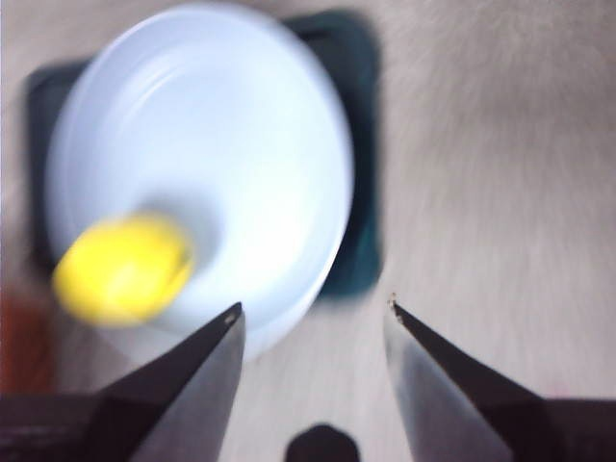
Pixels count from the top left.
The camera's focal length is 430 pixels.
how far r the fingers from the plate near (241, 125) Around 152 mm, I'd say.
